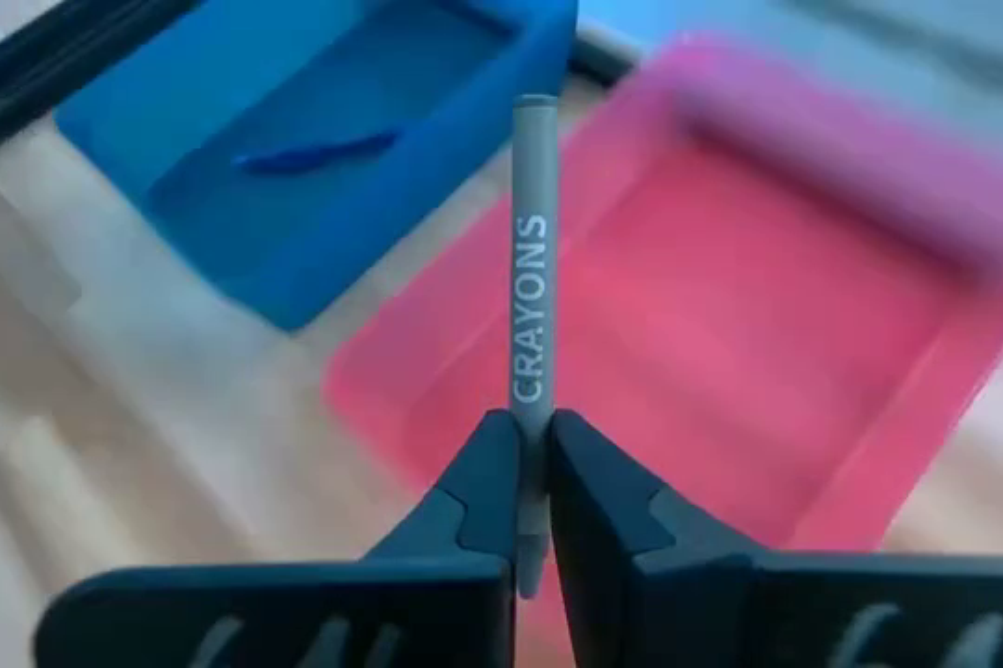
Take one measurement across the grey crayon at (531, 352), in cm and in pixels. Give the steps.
True size ≈ 8.1 cm
Opposite edges: (526, 596), (537, 95)
Size in pixels = √((537 − 526)² + (596 − 95)²) = 501 px
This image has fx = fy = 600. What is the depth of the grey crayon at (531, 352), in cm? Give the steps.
Depth = focal length × true size / size in pixels = 600 × 8.1 / 501 = 9.7 cm
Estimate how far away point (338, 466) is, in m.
0.290
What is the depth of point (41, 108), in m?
0.443
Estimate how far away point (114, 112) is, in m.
0.353
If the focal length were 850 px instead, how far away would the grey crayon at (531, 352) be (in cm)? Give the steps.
Depth = focal length × true size / size in pixels = 850 × 8.1 / 501 = 13.7 cm
